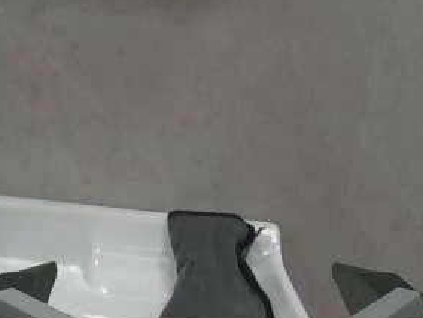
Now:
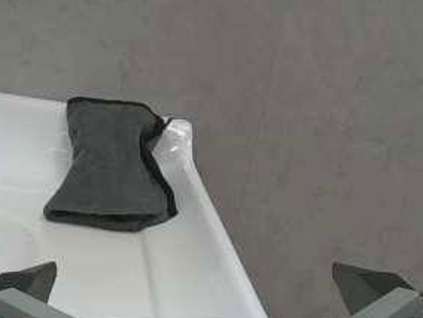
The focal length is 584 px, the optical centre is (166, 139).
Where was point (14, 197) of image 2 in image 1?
[128, 306]
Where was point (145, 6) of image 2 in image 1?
[232, 125]
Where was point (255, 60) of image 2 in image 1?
[333, 166]
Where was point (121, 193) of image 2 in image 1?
[224, 305]
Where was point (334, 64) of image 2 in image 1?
[407, 166]
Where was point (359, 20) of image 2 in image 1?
out of view
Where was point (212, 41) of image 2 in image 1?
[293, 151]
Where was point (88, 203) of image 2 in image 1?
[196, 315]
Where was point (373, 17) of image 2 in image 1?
out of view
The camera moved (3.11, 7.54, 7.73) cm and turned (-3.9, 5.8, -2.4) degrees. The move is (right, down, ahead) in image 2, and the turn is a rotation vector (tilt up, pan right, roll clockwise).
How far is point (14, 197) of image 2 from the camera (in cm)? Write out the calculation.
In image 1: (128, 306)
Lens distortion: small
Corrected for the turn = (128, 306) rotated by (3.9, -5.8, 2.4) degrees = (63, 263)
Disparity in y = 263 − 197 = 66 px
Pixels from centre = 263 − 139 = 124 px
Depth = (focal length × move down − pixels from centre × move ahead) ÷ disparity = (584 × 7.54 − 124 × 7.73) ÷ 66 = (4403.36 − 958.52) ÷ 66 = 3444.84 ÷ 66 = 52.2 cm
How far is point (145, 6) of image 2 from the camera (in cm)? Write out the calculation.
In image 1: (232, 125)
Lens distortion: small
Corrected for the turn = (232, 125) rotated by (3.9, -5.8, 2.4) degrees = (174, 87)
Disparity in y = 87 − 6 = 81 px
Pixels from centre = 87 − 139 = -52 px
Depth = (focal length × move down − pixels from centre × move ahead) ÷ disparity = (584 × 7.54 − (-52) × 7.73) ÷ 81 = (4403.36 − (-401.96)) ÷ 81 = 4805.32 ÷ 81 = 59.3 cm
